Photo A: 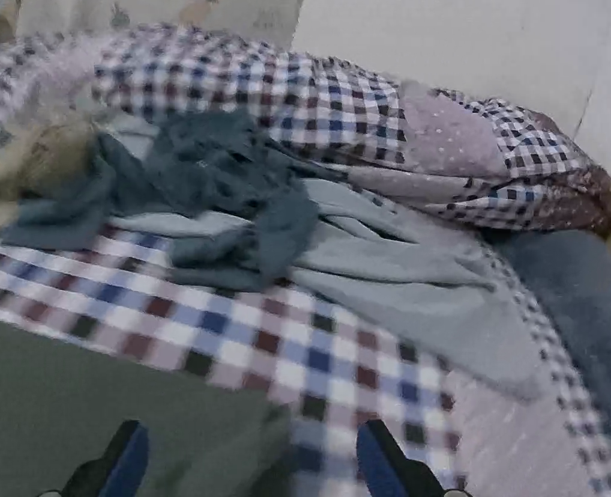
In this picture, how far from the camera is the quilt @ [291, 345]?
32.0 cm
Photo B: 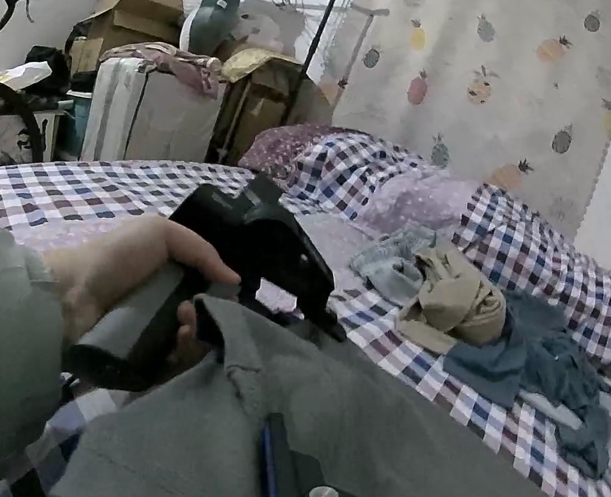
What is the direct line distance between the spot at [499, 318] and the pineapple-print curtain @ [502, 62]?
115.4 cm
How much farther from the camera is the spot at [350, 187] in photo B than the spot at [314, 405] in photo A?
67.3 cm
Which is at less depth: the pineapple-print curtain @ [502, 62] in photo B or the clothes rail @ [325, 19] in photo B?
the pineapple-print curtain
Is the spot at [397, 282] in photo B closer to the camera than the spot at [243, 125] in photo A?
yep
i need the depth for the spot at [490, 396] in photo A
36.2 cm
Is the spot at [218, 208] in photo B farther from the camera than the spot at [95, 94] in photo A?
nope
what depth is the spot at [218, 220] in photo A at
44.2 cm
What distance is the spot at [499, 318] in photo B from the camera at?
49.3 cm
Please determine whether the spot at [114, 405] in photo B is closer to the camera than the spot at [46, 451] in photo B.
nope
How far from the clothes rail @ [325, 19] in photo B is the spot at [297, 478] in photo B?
163.0 cm
